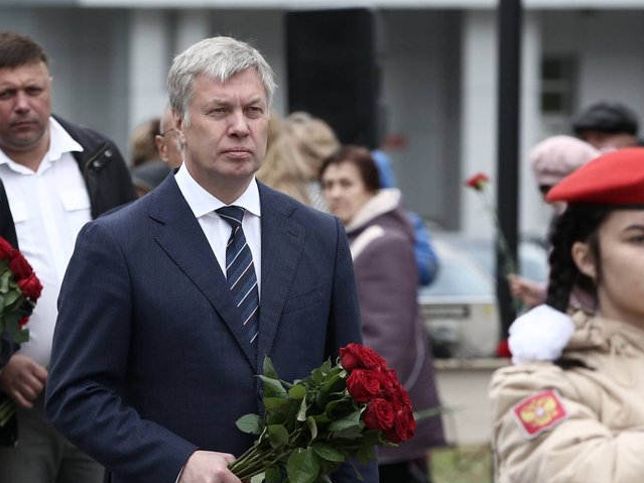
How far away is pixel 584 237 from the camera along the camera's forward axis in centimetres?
949

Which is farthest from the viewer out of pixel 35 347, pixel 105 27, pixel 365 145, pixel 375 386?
pixel 105 27

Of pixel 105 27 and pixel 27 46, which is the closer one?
pixel 27 46

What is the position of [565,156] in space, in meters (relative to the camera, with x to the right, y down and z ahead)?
(1.04, -0.36, 18.60)

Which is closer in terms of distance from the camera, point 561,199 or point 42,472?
point 561,199

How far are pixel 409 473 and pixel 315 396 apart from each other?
10.6m

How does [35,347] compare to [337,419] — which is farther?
[35,347]

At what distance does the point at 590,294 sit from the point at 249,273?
29.8 inches

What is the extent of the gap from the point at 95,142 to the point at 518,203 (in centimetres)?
1125

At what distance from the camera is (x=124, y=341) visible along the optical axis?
9.39m

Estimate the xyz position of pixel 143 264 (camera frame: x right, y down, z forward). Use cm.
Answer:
(-39, 5, 940)

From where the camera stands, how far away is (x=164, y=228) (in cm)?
949

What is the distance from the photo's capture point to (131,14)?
7445cm

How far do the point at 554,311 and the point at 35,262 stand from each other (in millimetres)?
4400

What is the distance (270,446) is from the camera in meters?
9.06

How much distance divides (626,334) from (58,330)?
1.24m

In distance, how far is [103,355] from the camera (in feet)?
30.6

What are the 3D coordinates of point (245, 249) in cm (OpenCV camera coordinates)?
(-17, 2, 955)

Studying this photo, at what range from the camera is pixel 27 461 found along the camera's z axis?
13.7 meters

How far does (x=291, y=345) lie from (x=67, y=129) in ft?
15.1

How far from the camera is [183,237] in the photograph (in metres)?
9.48

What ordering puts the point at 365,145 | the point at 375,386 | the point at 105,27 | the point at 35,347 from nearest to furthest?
1. the point at 375,386
2. the point at 35,347
3. the point at 365,145
4. the point at 105,27

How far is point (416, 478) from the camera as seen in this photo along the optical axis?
2235cm
